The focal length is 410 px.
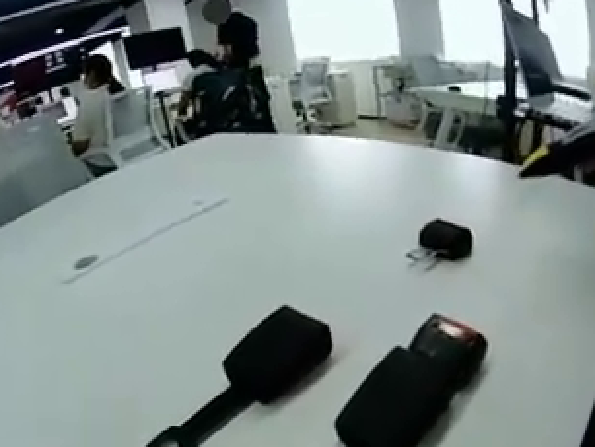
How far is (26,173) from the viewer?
1000 mm

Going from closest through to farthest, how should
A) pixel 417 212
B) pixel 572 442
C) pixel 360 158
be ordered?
pixel 572 442, pixel 417 212, pixel 360 158

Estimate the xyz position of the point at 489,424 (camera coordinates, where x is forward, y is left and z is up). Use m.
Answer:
(0.232, -0.134, -0.125)

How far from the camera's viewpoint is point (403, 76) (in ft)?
13.632

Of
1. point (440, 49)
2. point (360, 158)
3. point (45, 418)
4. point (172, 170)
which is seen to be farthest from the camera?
point (440, 49)

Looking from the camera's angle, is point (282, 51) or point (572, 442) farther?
point (282, 51)

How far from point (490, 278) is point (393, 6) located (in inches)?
185.71

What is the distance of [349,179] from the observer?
0.681 m

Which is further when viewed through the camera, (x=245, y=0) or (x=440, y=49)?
(x=245, y=0)

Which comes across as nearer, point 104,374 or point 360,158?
point 104,374

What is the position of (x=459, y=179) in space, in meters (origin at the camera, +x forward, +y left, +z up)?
(0.653, -0.269, 0.084)

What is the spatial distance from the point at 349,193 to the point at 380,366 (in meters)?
0.395

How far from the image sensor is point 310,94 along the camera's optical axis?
171.74 inches

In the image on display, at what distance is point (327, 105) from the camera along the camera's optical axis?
14.814ft

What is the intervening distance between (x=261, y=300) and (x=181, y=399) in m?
0.135

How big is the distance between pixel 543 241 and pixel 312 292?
0.990 ft

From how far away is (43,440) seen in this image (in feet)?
0.807

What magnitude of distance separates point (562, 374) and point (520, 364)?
0.129 feet

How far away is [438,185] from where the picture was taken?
0.633 meters

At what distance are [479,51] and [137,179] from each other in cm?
407.4

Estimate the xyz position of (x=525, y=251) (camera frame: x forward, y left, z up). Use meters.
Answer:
(0.432, -0.268, -0.018)

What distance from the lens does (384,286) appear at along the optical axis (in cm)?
39.2

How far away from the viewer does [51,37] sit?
202.50 inches
